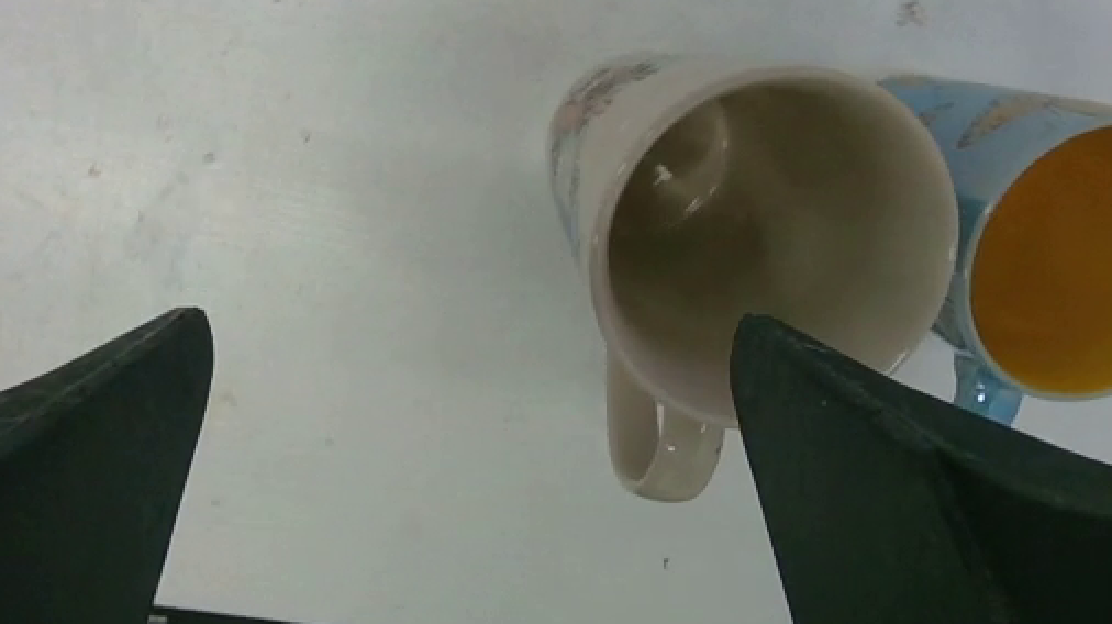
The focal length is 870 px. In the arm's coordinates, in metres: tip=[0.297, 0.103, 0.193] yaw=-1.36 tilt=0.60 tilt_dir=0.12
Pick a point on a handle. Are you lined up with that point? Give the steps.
Handle: at (664, 462)
Where the gripper would land, going straight down: (444, 137)
Offset right in the image ≈ 0.058 m
Offset up in the image ≈ -0.072 m
Image right, in the arm's axes = (cos(yaw), sin(yaw)) = (cos(-1.36), sin(-1.36)) = (0.209, -0.978)
Image up, in the arm's axes = (-sin(yaw), cos(yaw)) = (0.978, 0.209)
Move = offset right × image right + offset up × image up = 0.058 × (0.209, -0.978) + (-0.072) × (0.978, 0.209) = (-0.058, -0.072) m
New position = tip + move = (0.297, 0.103) + (-0.058, -0.072) = (0.239, 0.031) m
Length of the move = √((-0.058)² + (-0.072)²) = 0.092 m
Lined up (within 0.02 m)? 0.092 ≥ 0.02, so no
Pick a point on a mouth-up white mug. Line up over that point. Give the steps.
Mouth-up white mug: at (724, 190)
Where the gripper would land, going straight down: (444, 137)
Offset right in the image ≈ 0.108 m
Offset up in the image ≈ -0.019 m
Image right, in the arm's axes = (cos(yaw), sin(yaw)) = (cos(-1.36), sin(-1.36)) = (0.209, -0.978)
Image up, in the arm's axes = (-sin(yaw), cos(yaw)) = (0.978, 0.209)
Move = offset right × image right + offset up × image up = 0.108 × (0.209, -0.978) + (-0.019) × (0.978, 0.209) = (0.004, -0.110) m
New position = tip + move = (0.297, 0.103) + (0.004, -0.110) = (0.301, -0.007) m
Length of the move = √(0.004² + (-0.110)²) = 0.110 m
Already lined up (within 0.02 m)? 0.110 ≥ 0.02, so no
